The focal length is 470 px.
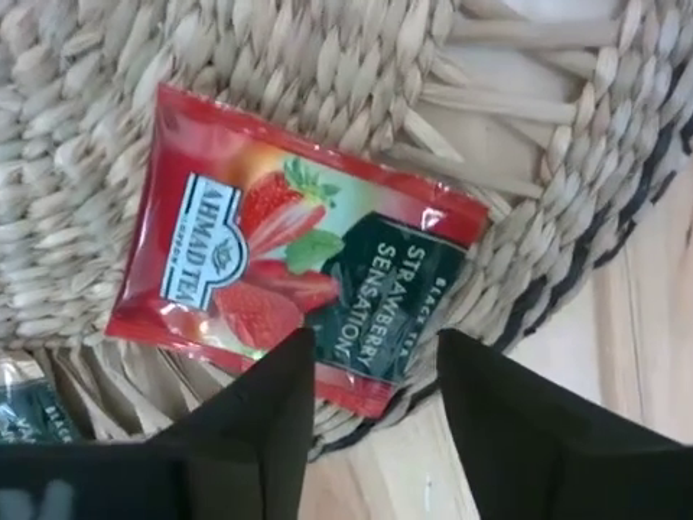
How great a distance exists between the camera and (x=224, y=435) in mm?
60

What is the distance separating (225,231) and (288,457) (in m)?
0.053

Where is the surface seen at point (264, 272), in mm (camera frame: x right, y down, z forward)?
(-19, 3, 109)

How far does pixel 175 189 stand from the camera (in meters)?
0.104

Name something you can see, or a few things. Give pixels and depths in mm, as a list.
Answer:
- red strawberry sachet [288, 282]: 110 mm

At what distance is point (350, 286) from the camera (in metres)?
0.111

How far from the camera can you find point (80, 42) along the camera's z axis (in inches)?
3.86

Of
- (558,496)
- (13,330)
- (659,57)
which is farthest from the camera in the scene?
(13,330)

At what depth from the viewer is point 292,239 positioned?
0.350 ft

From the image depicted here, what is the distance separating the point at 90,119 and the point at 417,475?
13.4cm

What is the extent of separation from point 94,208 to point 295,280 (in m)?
0.051

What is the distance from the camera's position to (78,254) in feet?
0.379

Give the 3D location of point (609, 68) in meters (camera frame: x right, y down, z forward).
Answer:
(0.055, -0.040, 0.099)

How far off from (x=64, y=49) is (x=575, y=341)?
14.3 centimetres

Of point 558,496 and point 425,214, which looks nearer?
point 558,496

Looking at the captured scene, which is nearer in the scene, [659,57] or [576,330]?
[659,57]

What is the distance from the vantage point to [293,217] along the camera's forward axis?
0.105 meters

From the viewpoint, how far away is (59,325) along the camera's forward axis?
0.122m
